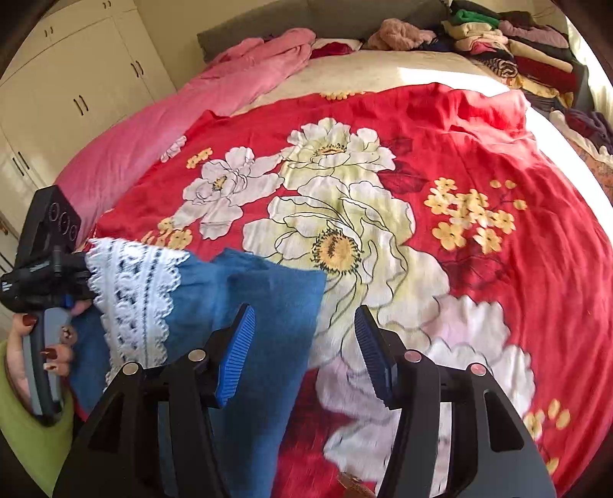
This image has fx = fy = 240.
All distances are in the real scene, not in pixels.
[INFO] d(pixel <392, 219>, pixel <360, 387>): 5.5 in
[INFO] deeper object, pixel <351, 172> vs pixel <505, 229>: pixel <351, 172>
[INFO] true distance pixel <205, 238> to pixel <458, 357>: 9.7 in
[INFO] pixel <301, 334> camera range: 5.5 in
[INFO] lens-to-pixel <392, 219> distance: 7.6 in
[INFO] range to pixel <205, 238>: 9.3 in
